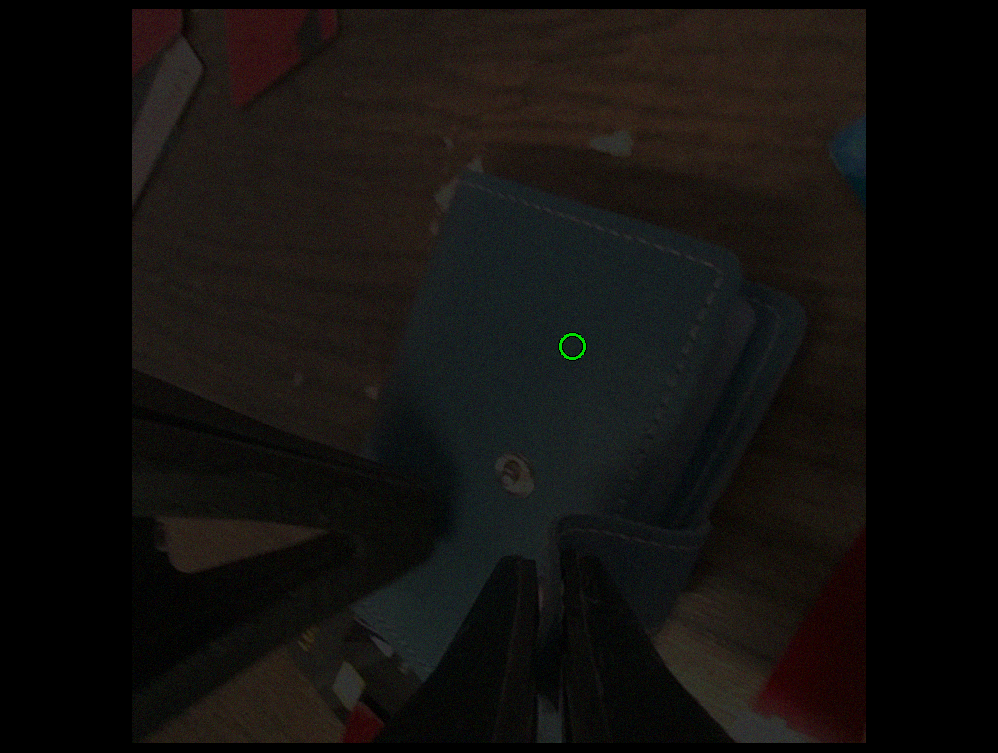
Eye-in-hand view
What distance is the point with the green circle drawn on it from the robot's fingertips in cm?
4.2

